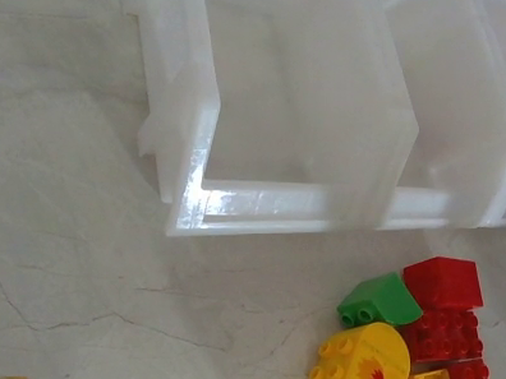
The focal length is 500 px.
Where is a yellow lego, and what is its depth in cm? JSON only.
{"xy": [359, 378], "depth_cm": 25.9}
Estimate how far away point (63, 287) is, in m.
0.224
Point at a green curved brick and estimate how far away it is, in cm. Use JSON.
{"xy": [382, 299], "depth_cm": 28.6}
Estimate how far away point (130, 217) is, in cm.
25.3
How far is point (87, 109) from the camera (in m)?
0.259
